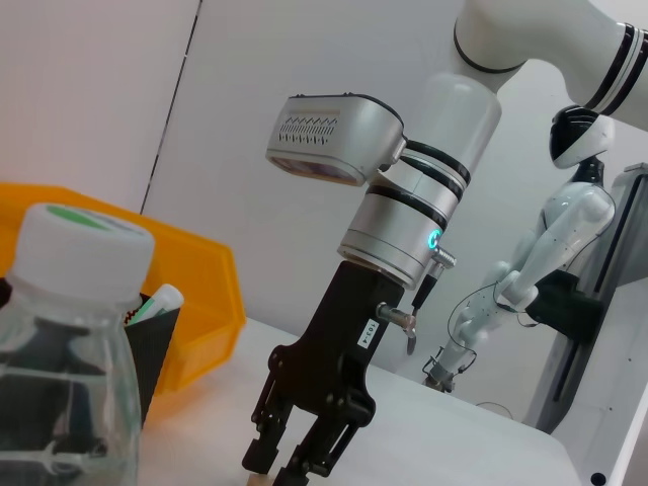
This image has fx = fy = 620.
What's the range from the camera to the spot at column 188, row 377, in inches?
18.2 in, roughly.
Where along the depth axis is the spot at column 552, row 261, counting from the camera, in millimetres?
Roughly 1953 mm from the viewpoint.
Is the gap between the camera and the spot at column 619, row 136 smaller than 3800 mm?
Yes
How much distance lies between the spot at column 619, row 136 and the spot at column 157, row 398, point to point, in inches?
Close to 94.9 in.
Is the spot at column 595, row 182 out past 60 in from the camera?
Yes
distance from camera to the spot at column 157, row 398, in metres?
About 0.485 m.
